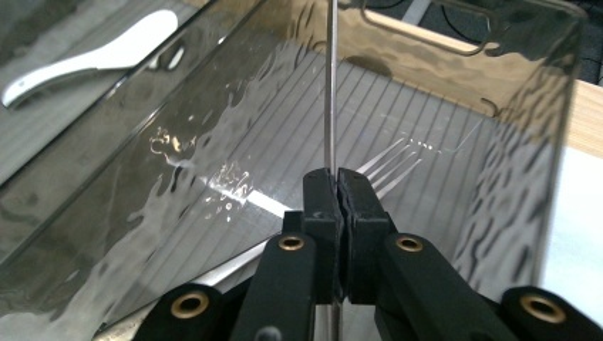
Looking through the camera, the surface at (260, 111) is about 22 centimetres away.
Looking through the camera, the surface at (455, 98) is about 22 centimetres away.
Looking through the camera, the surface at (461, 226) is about 18 centimetres away.
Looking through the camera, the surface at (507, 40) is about 18 centimetres away.
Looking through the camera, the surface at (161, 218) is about 17 centimetres away.
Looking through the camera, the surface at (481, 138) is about 21 centimetres away.
